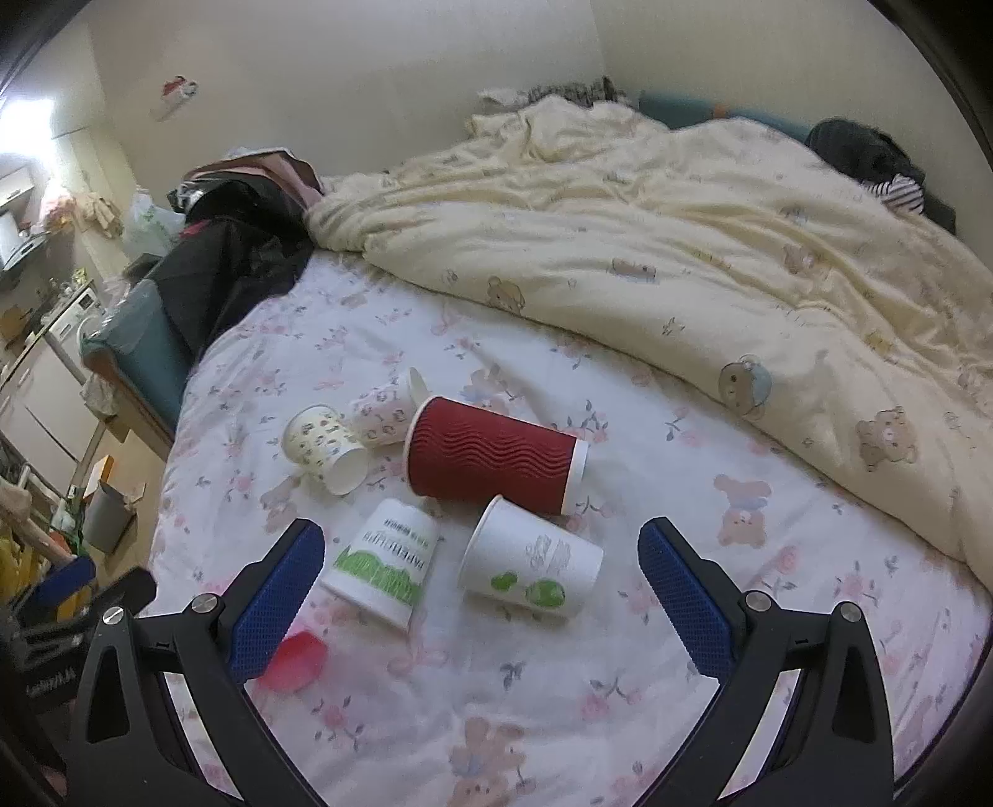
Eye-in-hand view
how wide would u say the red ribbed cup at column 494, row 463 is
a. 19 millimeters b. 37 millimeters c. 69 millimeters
c.
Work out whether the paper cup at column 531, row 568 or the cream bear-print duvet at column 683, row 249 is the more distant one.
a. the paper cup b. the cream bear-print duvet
b.
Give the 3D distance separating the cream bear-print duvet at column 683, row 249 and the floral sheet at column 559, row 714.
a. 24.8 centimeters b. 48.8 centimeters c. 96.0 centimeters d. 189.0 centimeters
b.
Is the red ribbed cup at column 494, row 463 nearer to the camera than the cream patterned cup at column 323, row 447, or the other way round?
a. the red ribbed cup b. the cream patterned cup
a.
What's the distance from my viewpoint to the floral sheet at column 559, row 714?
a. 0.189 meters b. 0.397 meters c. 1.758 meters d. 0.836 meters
a.
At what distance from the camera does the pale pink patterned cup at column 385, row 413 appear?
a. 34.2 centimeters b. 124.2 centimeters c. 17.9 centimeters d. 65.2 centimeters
a.
